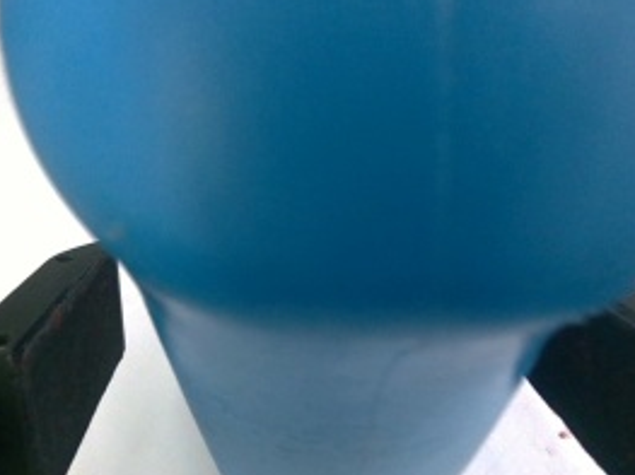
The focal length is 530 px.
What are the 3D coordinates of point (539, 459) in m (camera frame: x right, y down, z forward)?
(0.068, 0.068, 0.168)

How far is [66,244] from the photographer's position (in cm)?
21.0

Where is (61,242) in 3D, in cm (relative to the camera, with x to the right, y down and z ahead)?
(-10.8, 0.2, 21.1)

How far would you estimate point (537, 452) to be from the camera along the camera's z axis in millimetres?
169

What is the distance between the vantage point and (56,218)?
8.60 inches

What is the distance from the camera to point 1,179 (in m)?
0.231

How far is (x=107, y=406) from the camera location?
0.564 feet

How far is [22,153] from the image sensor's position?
0.789ft

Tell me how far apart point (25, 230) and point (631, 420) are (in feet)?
0.722

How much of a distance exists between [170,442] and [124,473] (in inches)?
0.66

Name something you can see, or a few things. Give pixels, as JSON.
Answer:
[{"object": "bottle", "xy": [382, 131]}]

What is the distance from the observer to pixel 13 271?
20.2 centimetres

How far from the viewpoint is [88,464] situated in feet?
0.528
